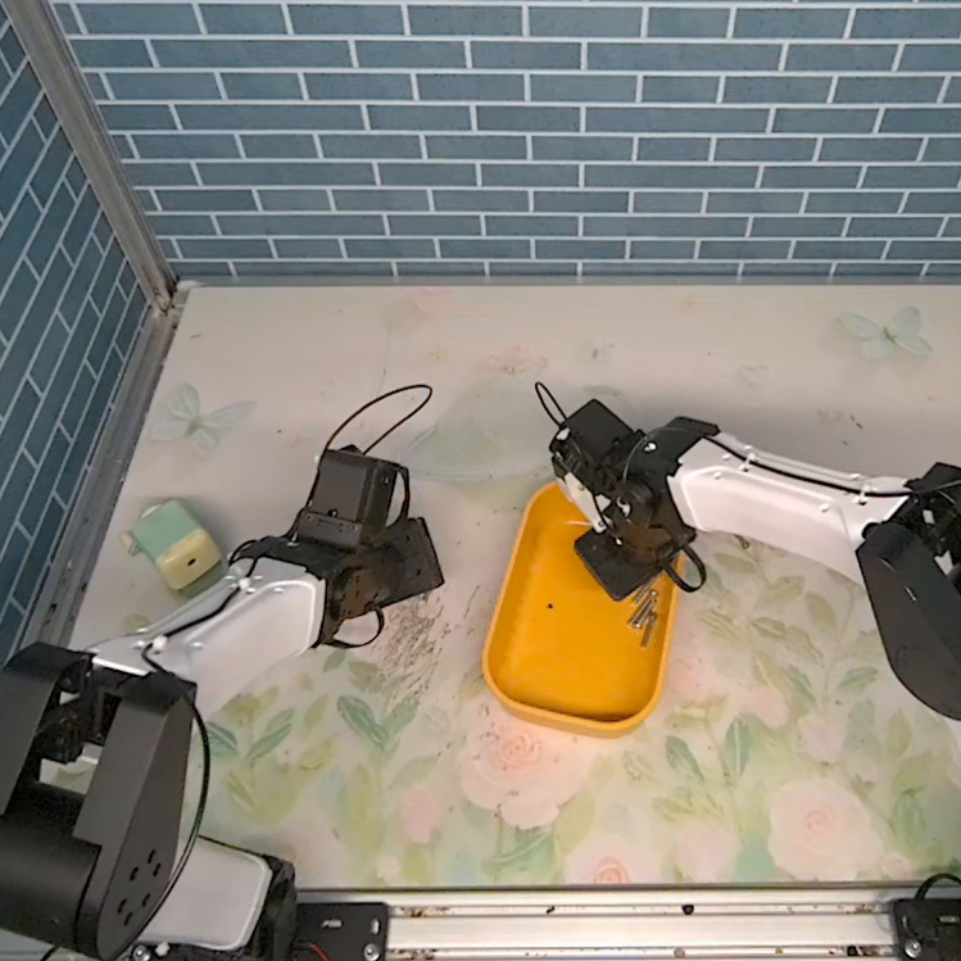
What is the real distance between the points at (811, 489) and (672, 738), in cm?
36.4
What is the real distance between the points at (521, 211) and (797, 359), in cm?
39.0
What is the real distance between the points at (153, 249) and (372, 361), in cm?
33.0
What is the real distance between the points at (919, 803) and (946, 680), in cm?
36.2
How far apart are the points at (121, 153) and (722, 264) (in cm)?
75.6
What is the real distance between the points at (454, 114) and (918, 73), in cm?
51.6
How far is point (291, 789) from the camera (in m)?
0.838
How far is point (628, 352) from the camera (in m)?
1.166
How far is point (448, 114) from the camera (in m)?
1.075
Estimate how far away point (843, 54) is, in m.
1.022
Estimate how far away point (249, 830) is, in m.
0.814
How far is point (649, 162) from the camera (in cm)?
112.7
